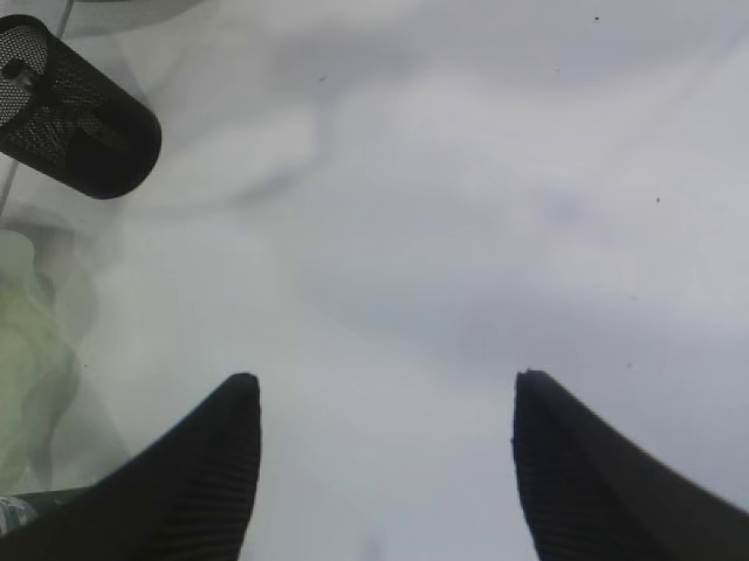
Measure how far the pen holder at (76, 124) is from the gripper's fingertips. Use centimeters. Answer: 33.8 centimeters
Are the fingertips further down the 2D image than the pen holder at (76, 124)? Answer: yes
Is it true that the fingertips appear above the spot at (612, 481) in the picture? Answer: yes
